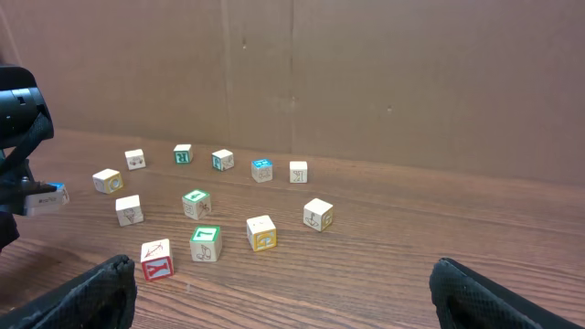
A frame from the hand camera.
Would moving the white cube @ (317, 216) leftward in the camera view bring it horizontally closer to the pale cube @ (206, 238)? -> Yes
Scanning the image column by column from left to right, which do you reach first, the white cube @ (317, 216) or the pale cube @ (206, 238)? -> The pale cube
